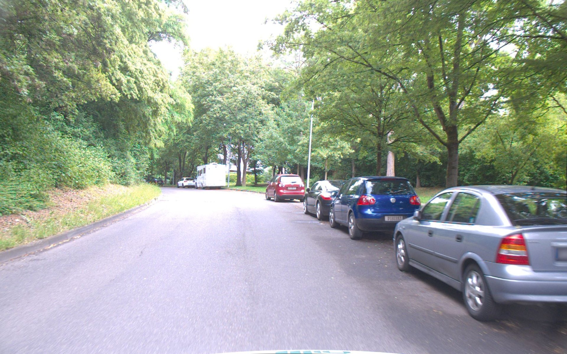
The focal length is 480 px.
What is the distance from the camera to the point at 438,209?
6.73 meters

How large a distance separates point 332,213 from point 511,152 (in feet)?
44.2

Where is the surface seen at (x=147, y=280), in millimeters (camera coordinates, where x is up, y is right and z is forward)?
(-1471, -2049, 6944)

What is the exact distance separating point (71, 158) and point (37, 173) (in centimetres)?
422

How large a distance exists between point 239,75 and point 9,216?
49.3m

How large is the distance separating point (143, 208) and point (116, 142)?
9817 mm

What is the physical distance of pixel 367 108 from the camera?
21.1 metres

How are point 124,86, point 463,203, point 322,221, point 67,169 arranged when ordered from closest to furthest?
1. point 463,203
2. point 322,221
3. point 67,169
4. point 124,86

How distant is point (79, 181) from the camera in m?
18.6

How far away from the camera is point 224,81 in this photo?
6002 centimetres

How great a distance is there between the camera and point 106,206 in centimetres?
1703

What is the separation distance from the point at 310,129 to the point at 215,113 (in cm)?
1932

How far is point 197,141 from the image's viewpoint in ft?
175

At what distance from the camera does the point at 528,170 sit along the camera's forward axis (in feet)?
79.9

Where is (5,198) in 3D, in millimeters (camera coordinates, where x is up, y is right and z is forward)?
(-490, -5985, 10088)

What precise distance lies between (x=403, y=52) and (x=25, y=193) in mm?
9957

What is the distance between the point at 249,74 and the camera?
173 feet

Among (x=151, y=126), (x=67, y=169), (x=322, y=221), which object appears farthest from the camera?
(x=151, y=126)

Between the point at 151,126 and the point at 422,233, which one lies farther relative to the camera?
the point at 151,126

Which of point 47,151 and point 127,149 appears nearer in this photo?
point 47,151

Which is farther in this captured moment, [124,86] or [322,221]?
[124,86]

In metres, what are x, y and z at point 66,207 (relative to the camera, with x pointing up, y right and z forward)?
(-1.02, -7.01, 15.10)

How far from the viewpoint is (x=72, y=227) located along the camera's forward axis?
11.5 metres
